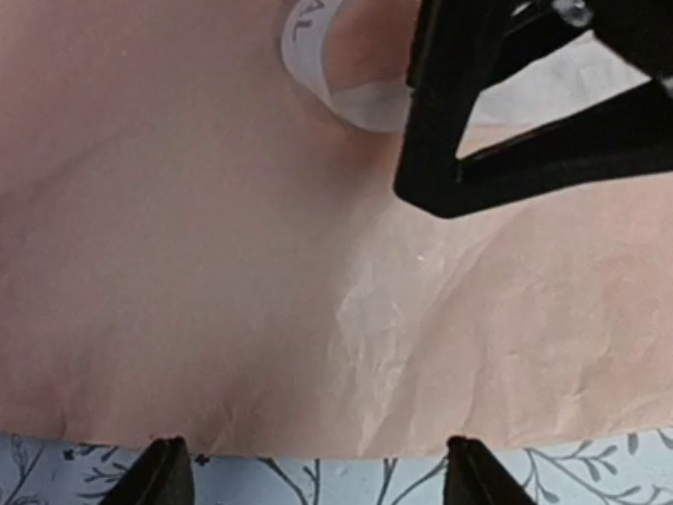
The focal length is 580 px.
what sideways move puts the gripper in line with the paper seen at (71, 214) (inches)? Estimate: 3.2 inches left.
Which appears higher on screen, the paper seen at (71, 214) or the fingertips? The paper seen at (71, 214) is higher in the image.
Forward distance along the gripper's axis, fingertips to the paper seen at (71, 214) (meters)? Roughly 0.097 meters ahead of the tips.
